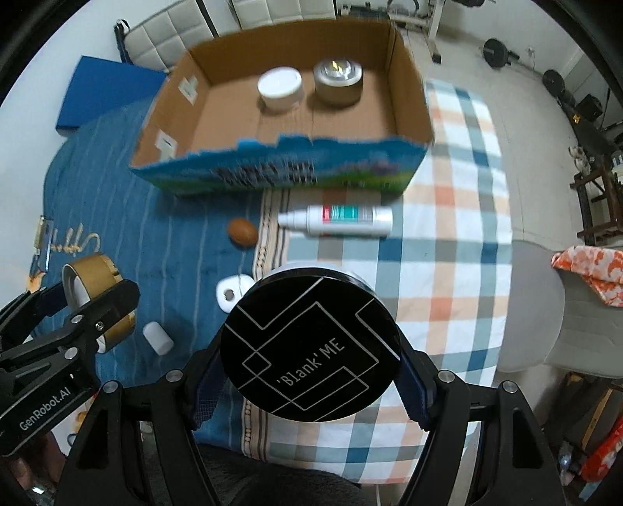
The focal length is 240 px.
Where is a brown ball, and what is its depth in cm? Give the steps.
Location: (241, 231)
Edge pixels: (237, 244), (248, 220)
Apparent size = √((248 - 237)² + (244 - 220)²) = 26 px
True size ≈ 3.3 cm
Depth = focal length · true size / apparent size = 240 · 3.3 / 26 = 30.5 cm
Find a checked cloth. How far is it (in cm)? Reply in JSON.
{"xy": [440, 273], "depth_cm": 26.6}
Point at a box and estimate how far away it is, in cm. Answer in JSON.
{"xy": [208, 136], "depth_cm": 32.5}
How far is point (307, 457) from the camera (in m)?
0.26
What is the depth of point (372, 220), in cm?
26.5
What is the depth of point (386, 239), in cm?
28.0
